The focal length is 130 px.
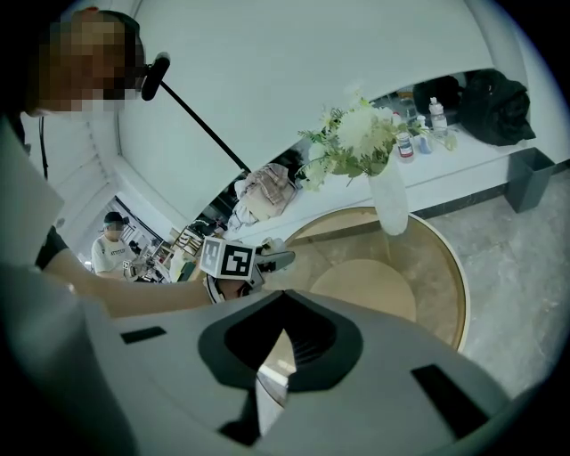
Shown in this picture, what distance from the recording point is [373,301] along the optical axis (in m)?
0.42

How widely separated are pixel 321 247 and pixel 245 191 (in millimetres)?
649

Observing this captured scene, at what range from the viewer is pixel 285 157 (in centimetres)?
111.2

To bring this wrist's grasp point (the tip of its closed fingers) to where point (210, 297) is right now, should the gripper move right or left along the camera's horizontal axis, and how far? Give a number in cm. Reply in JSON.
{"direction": "left", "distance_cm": 13.0}

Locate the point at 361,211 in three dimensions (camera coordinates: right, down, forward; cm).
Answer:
(26.6, -4.5, 42.6)

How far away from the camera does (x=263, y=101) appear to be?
58.4cm

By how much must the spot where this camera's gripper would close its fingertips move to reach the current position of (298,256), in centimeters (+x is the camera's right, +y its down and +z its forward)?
(7.5, 9.4, 50.8)

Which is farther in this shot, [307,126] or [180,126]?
[180,126]

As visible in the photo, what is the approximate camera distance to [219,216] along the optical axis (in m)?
1.74

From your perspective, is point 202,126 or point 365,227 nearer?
point 365,227

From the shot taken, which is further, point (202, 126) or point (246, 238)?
point (246, 238)

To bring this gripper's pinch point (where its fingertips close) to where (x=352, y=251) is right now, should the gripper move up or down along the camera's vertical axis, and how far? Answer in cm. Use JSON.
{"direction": "down", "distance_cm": 6.8}

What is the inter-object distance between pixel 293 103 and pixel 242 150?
46.4 centimetres

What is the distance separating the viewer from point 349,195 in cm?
63.4

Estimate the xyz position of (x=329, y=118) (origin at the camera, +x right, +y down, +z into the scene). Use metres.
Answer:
(0.070, -0.165, 0.169)

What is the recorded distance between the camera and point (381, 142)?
0.12 meters

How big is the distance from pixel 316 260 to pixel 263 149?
0.76 m

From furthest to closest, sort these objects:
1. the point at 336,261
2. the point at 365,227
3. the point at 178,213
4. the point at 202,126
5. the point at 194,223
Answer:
the point at 178,213 > the point at 194,223 > the point at 202,126 > the point at 336,261 > the point at 365,227

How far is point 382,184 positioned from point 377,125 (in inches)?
5.13

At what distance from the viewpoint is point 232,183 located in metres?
1.17

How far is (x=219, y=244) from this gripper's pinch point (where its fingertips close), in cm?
13.9

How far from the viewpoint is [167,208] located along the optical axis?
6.164ft

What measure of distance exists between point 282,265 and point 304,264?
1.175 ft

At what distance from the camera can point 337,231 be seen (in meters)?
0.52

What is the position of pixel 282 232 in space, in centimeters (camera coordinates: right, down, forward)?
(-1.2, 6.8, 110.6)

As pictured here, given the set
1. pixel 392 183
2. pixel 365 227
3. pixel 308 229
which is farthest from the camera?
pixel 308 229

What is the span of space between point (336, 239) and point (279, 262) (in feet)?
1.15
